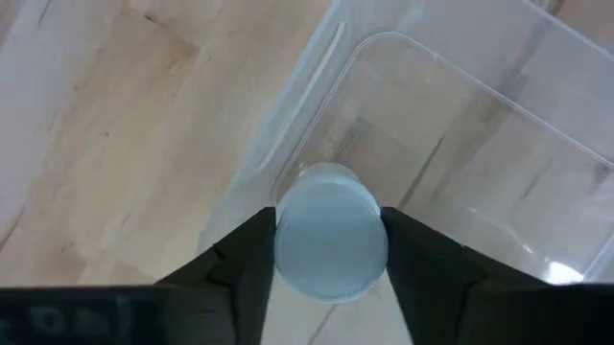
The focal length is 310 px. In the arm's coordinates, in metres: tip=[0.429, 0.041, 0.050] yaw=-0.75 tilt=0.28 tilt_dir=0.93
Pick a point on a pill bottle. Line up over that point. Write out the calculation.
Pill bottle: pixel (330, 239)
Spot straight below the gripper: (334, 225)
Error right in the picture ≈ -0.002 m
Error up in the picture ≈ -0.001 m
Picture right, in the arm's axes = (cos(yaw), sin(yaw)) = (cos(-0.75), sin(-0.75)) = (0.732, -0.682)
Picture up, in the arm's axes = (-sin(yaw), cos(yaw)) = (0.682, 0.732)
Move = error right * picture right + error up * picture up = -0.002 * (0.732, -0.682) + (-0.001) * (0.682, 0.732) = (-0.002, 0.001) m
New position = tip + move = (0.429, 0.041) + (-0.002, 0.001) = (0.427, 0.042) m
Distance to move = sqrt((-0.002)^2 + 0.001^2) = 0.002 m
Lined up already (within 0.02 m)? 0.002 < 0.02, so yes
